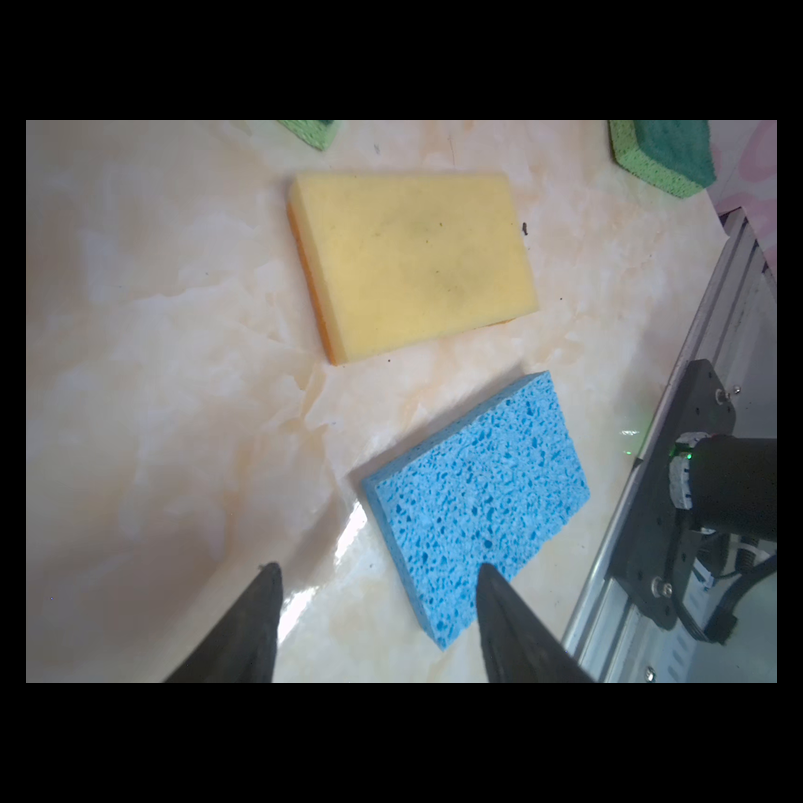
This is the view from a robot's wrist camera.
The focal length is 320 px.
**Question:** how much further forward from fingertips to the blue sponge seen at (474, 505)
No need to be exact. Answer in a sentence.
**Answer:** The remaining forward travel before the fingers are even with the blue sponge seen at (474, 505) is 5cm.

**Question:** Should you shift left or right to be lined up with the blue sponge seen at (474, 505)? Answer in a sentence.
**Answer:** Horizontally, the blue sponge seen at (474, 505) is offset from the gripper to the right.

